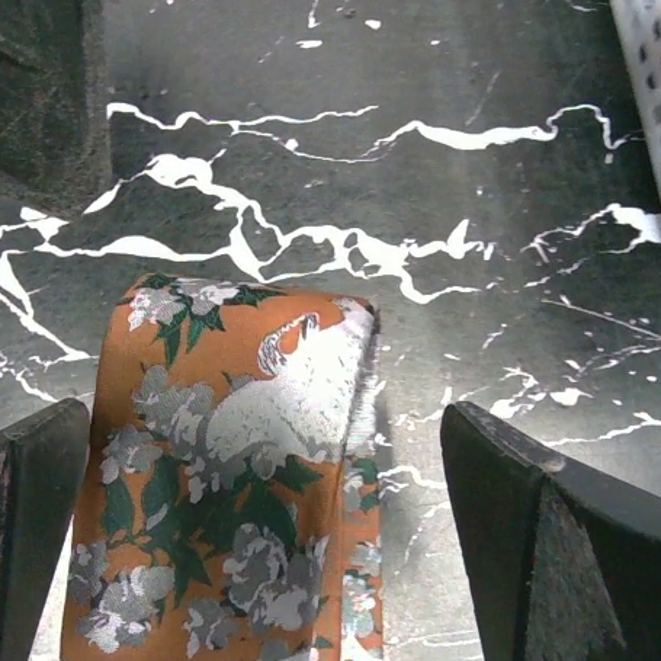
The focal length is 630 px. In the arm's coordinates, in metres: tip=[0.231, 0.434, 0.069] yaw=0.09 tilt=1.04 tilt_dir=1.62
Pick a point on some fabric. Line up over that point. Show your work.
Fabric: at (222, 583)
Where the gripper would land: (261, 413)
Offset right in the picture ≈ -0.008 m
Offset up in the picture ≈ -0.037 m
Picture right, in the arm's axes = (cos(yaw), sin(yaw)) = (cos(0.09), sin(0.09)) = (0.996, 0.090)
Picture up, in the arm's axes = (-sin(yaw), cos(yaw)) = (-0.090, 0.996)
Move = offset right × picture right + offset up × picture up = -0.008 × (0.996, 0.090) + (-0.037) × (-0.090, 0.996) = (-0.005, -0.038) m
New position = tip + move = (0.231, 0.434) + (-0.005, -0.038) = (0.226, 0.396) m
Length of the move = √((-0.005)² + (-0.038)²) = 0.038 m
Lined up to begin with (within 0.02 m)? 0.038 ≥ 0.02, so no
